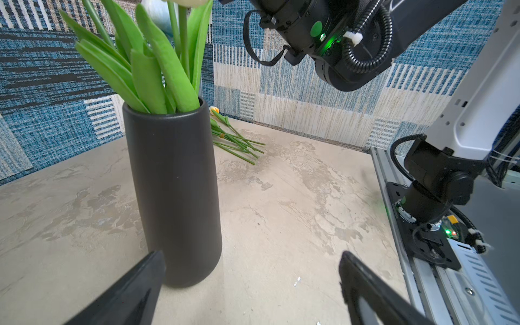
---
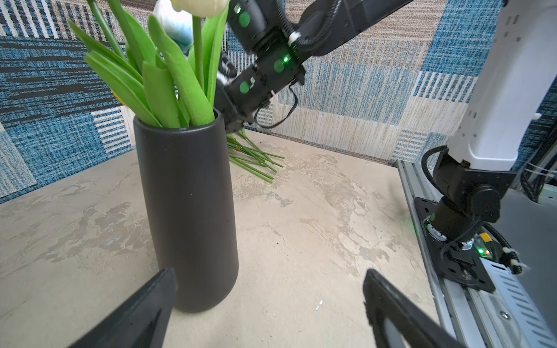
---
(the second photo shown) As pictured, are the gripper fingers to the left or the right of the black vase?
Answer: right
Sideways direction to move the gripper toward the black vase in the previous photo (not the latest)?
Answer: left
